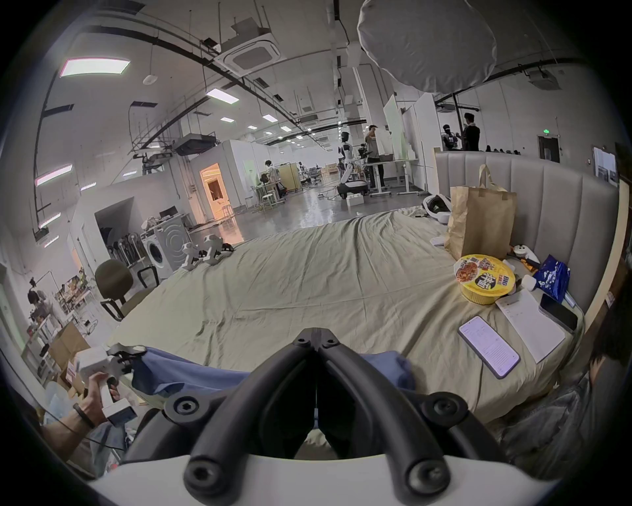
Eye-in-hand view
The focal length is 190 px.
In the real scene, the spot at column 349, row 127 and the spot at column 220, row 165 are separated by 5.44 m, point to point.
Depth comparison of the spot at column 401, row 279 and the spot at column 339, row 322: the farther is the spot at column 401, row 279.
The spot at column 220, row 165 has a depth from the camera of 6.54 m.
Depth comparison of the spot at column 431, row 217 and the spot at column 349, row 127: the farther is the spot at column 349, row 127.
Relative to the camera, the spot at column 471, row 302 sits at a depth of 0.37 m.
